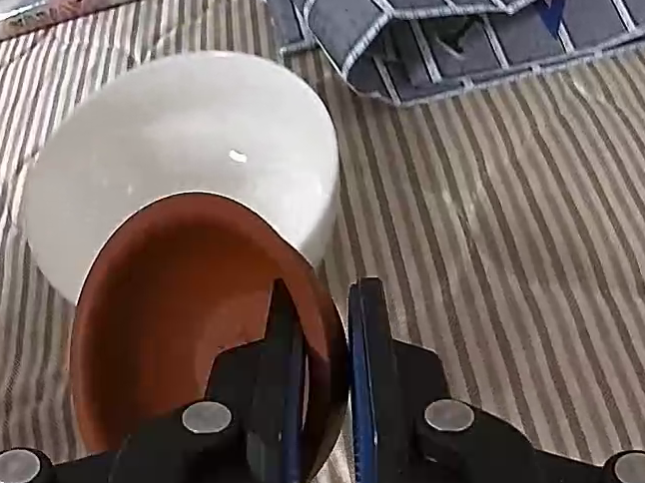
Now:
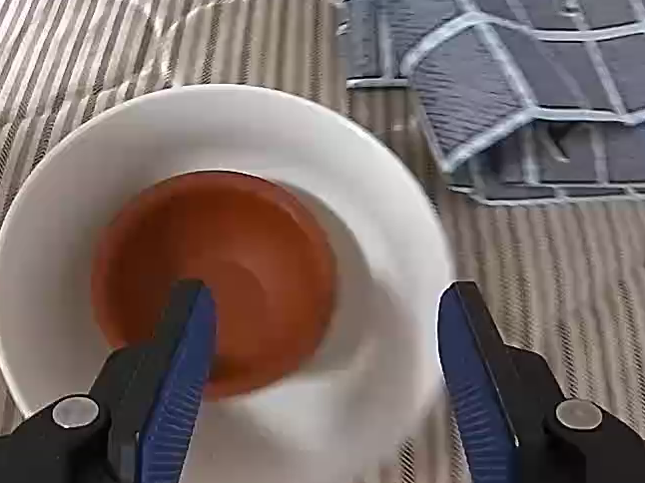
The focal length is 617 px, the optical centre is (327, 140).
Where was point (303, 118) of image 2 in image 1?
[221, 65]
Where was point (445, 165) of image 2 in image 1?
[344, 76]
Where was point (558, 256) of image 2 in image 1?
[475, 131]
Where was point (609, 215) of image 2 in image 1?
[518, 90]
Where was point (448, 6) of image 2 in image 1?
out of view
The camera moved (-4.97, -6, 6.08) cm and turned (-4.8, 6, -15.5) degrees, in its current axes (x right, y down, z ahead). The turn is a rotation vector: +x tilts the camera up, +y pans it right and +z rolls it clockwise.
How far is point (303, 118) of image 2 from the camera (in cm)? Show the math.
Match in image 1: (221, 65)
Lens distortion: small
With the camera's turn undone = (221, 65) rotated by (4.8, -6, 15.5) degrees = (184, -25)
Disparity in y = -25 - 118 = -143 px
Pixels from centre = -25 - 140 = -165 px
Depth = (focal length · move down - pixels from centre · move ahead) / disparity = (617 · (-6) - (-165) · 6.08) / (-143) = (-3702 - (-1003.2)) / (-143) = -2698.8 / (-143) = 18.9 cm
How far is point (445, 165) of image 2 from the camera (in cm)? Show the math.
Match in image 1: (344, 76)
Lens distortion: small
With the camera's turn undone = (344, 76) rotated by (4.8, -6, 15.5) degrees = (304, 22)
Disparity in y = 22 - 165 = -143 px
Pixels from centre = 22 - 140 = -118 px
Depth = (focal length · move down - pixels from centre · move ahead) / disparity = (617 · (-6) - (-118) · 6.08) / (-143) = (-3702 - (-717.44)) / (-143) = -2984.56 / (-143) = 20.9 cm
